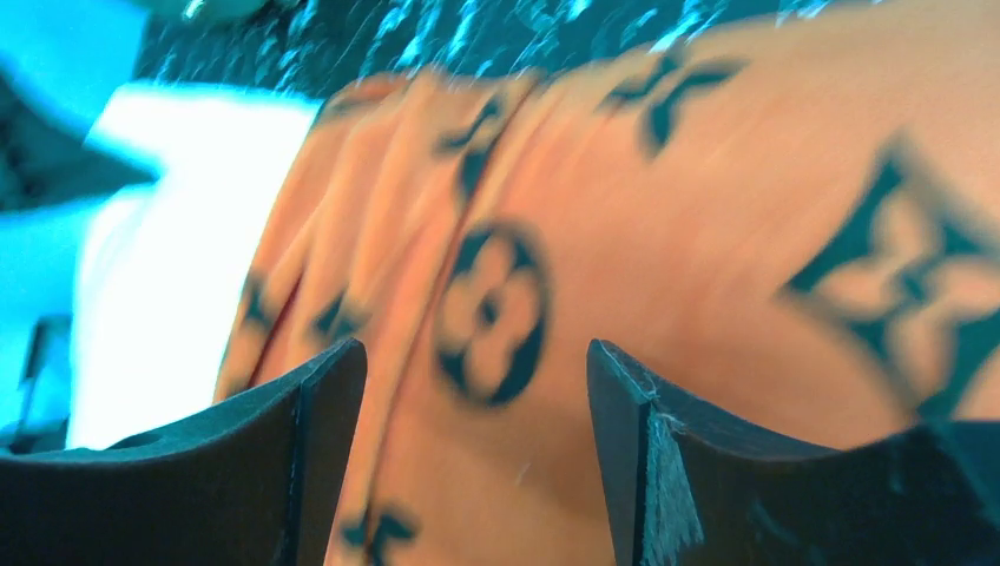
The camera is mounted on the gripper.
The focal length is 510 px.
How far from the tips of my gripper is the orange fabric at <660, 260> in millimetres? 65 millimeters.
